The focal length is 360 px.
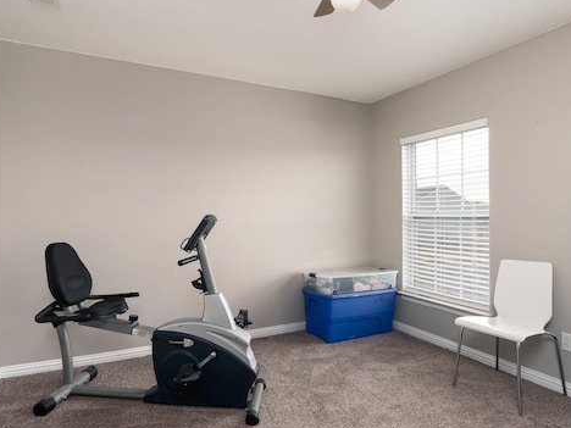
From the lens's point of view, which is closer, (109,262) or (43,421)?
(43,421)

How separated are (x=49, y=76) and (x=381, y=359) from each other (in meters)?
3.65

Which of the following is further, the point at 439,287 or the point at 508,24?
the point at 439,287

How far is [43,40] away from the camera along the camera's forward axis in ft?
9.06

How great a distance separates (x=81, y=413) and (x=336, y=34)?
3126mm

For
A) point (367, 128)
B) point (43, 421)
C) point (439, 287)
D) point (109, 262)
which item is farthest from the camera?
point (367, 128)

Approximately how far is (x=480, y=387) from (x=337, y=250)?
1.93m

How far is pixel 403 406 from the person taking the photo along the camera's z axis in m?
2.37

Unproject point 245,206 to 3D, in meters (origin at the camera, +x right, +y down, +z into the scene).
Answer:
(-0.41, -0.07, 3.66)

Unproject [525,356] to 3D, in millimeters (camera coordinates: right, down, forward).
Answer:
(1825, 1089, 2806)

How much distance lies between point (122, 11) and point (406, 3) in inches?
73.8

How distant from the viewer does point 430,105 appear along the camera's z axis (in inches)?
144

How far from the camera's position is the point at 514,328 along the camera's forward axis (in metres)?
2.50

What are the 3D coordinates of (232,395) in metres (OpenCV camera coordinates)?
(-0.34, 1.16, 2.29)

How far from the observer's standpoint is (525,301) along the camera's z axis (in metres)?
2.70

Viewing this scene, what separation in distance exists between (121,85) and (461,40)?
2.82 metres

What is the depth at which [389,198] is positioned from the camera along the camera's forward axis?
4176 millimetres

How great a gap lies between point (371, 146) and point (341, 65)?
136 centimetres

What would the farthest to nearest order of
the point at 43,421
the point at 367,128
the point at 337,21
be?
the point at 367,128, the point at 337,21, the point at 43,421

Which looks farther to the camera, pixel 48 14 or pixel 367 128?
pixel 367 128

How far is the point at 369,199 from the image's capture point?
442 centimetres

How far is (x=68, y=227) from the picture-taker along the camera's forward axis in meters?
2.91

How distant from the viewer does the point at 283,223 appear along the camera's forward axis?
12.7 ft
